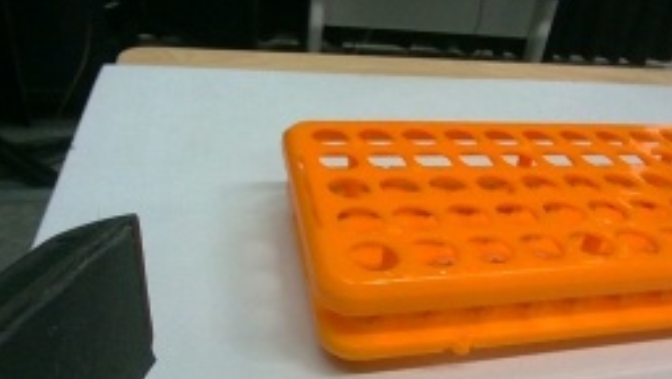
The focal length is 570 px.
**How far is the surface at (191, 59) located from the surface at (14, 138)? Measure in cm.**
111.0 centimeters or so.

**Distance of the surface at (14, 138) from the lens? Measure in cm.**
The camera is 143.0 centimeters from the surface at (14, 138).

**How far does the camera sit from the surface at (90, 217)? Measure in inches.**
Looks like 11.4 inches.

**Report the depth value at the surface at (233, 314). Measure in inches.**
The surface at (233, 314) sits about 9.5 inches away.

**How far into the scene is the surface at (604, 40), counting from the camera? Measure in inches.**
96.9 inches, roughly.

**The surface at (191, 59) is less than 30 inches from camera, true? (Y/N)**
Y.

